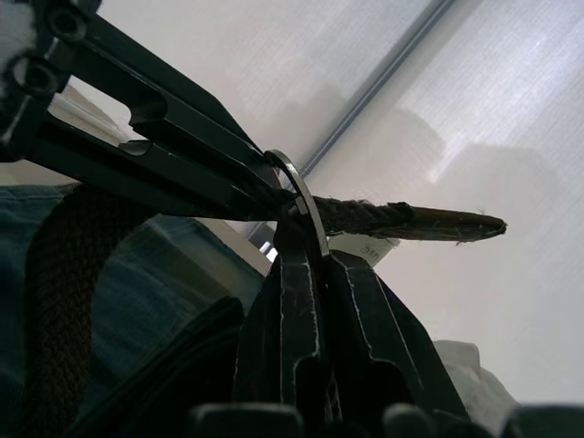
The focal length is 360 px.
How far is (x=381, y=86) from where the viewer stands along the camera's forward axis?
2.747ft

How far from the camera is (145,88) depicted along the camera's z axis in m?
0.081

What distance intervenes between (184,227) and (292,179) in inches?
15.42

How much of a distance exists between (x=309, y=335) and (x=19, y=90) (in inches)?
2.83

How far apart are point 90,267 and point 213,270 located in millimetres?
296

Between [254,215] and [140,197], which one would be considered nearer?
[140,197]

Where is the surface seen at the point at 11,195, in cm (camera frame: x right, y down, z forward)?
(-20.0, -1.6, 25.1)

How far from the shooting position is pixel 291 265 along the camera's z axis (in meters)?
0.078

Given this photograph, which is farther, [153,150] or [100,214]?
[100,214]

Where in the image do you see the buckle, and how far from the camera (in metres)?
(307, 205), 0.096 metres

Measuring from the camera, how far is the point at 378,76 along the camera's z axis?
83.6cm

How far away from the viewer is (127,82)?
8.0 cm

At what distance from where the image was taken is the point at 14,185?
10.43 inches

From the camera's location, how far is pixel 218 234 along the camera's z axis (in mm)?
555

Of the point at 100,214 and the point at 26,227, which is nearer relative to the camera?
the point at 100,214

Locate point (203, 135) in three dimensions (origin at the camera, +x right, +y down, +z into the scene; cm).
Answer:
(-2.2, -2.0, 8.8)

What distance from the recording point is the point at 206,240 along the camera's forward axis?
0.482 meters

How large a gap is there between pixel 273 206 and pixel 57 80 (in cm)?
5.9
